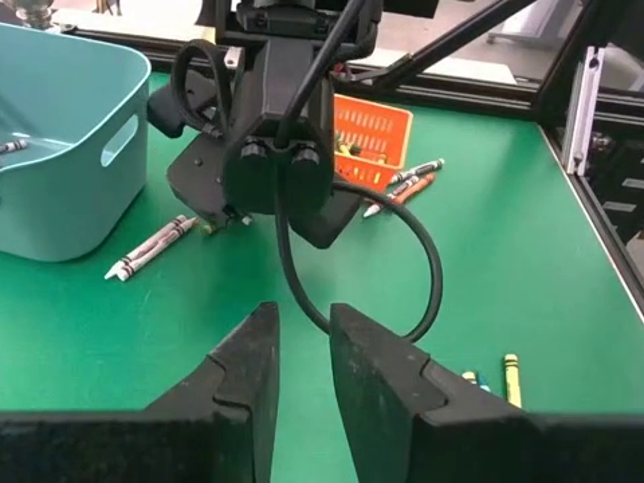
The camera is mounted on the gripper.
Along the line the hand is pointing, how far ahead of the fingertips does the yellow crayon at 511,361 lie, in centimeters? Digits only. 18.0
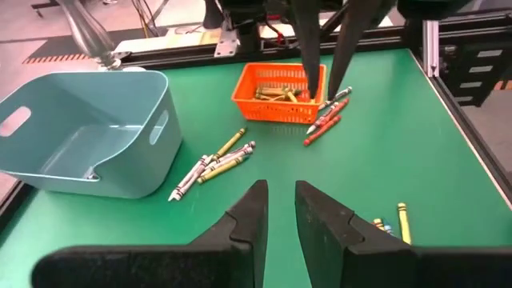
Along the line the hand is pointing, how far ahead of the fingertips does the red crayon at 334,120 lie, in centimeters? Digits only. 34.0
